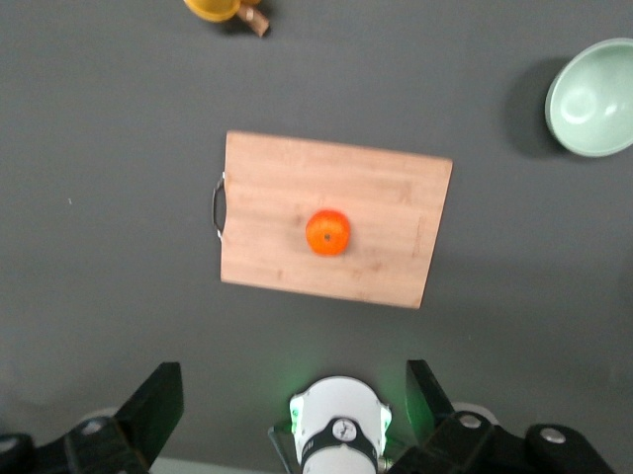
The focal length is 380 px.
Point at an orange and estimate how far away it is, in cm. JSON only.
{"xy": [328, 226], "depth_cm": 53.4}
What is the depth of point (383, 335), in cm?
64.7
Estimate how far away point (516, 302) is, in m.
0.617
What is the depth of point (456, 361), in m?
0.654
